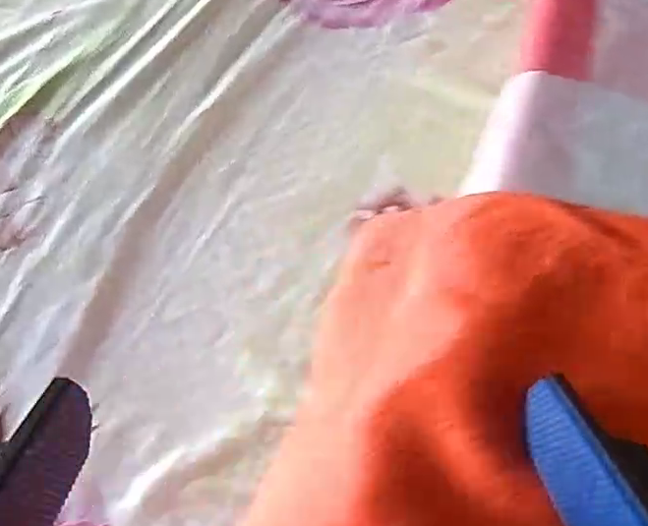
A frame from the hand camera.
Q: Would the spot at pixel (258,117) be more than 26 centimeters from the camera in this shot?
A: yes
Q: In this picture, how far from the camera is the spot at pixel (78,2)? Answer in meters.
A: 0.420 meters
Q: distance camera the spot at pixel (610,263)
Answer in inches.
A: 5.0 inches
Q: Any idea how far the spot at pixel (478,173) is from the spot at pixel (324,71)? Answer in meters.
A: 0.214 meters
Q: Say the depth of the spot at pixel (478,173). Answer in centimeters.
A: 16.1 centimeters
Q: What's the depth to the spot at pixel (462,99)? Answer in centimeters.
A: 33.0 centimeters
